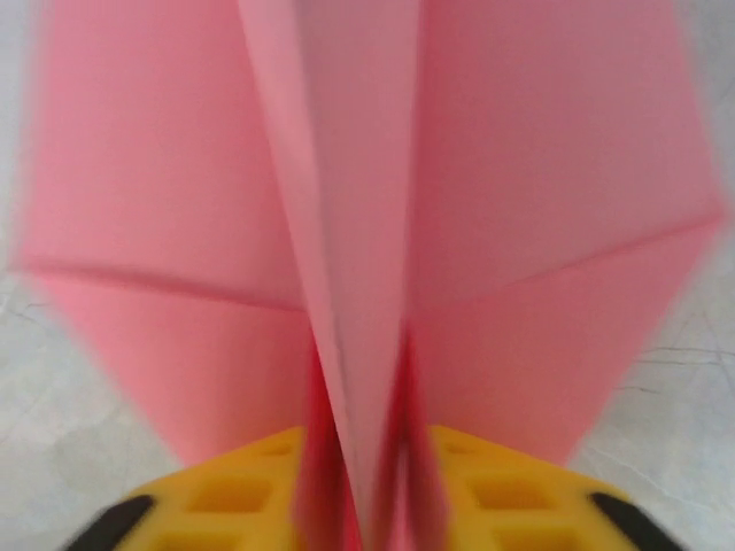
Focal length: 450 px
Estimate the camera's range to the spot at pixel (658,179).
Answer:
7.9 centimeters
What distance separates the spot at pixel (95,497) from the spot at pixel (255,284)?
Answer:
6.7 centimeters
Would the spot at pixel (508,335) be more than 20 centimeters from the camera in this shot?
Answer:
nope
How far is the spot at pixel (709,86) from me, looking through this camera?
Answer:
7.5 centimeters
